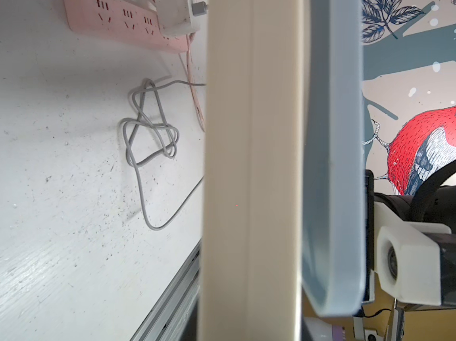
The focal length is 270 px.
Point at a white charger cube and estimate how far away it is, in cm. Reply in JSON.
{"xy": [178, 21], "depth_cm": 40.5}
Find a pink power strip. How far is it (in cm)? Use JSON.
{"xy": [99, 15], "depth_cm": 30.7}
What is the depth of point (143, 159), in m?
0.402
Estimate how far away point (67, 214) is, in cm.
28.1
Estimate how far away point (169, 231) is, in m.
0.446
